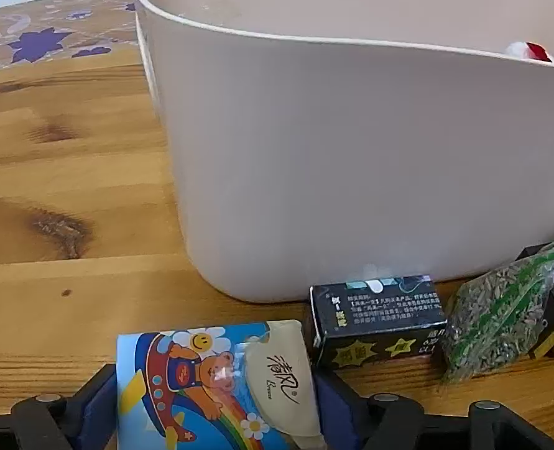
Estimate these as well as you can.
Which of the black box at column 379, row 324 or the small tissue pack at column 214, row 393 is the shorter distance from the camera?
the small tissue pack
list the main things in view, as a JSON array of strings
["whitish plastic bin", "cartoon-print packet", "small black box", "green and silver item", "wooden surface", "gripper fingers"]
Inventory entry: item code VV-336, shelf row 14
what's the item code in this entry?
VV-336
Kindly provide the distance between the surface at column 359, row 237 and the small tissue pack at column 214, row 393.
approximately 69 millimetres
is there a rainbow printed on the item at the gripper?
Yes, a rainbow is part of its cartoon print.
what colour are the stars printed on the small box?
The stars on the small box are yellow.
